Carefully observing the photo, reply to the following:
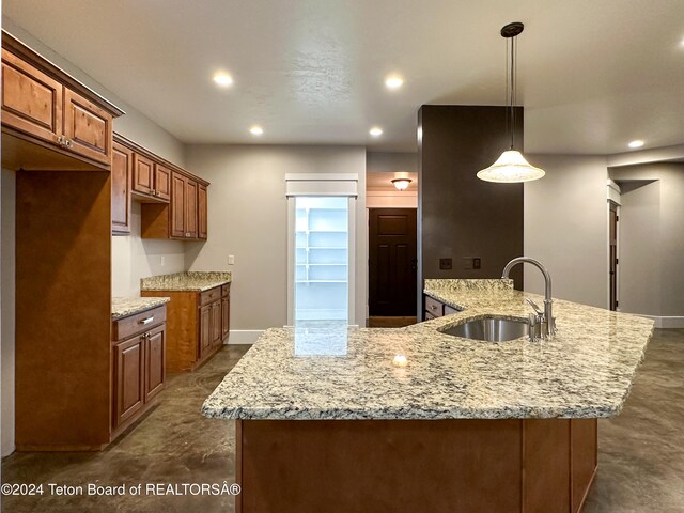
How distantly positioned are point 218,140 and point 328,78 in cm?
228

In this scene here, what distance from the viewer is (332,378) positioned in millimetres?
1068

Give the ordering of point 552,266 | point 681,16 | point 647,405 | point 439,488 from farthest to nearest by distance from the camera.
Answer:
1. point 552,266
2. point 647,405
3. point 681,16
4. point 439,488

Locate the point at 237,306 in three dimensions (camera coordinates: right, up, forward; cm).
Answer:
(-141, -67, 490)

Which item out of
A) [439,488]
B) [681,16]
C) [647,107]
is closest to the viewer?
[439,488]

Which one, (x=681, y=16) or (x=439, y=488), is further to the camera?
(x=681, y=16)

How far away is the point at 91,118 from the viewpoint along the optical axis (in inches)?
87.4

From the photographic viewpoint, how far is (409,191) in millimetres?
6926

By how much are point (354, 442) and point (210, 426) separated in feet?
6.84

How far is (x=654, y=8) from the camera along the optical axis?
2.14 meters

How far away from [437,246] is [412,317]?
10.9ft

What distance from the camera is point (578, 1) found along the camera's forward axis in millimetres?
2090

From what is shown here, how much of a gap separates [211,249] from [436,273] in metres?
3.00

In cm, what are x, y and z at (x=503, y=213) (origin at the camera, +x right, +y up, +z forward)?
(163, 44, 363)

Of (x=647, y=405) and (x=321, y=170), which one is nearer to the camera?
(x=647, y=405)

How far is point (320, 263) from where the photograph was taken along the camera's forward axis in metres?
5.39

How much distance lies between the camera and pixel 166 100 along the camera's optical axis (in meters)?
3.49

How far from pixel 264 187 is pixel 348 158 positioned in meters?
1.21

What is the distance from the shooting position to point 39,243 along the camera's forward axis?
230 centimetres

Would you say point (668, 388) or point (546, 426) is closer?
point (546, 426)

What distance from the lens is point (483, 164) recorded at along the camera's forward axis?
3.61m

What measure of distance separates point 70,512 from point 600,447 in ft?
10.3

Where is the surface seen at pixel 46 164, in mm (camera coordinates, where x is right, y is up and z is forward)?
(-1774, 555, 2170)
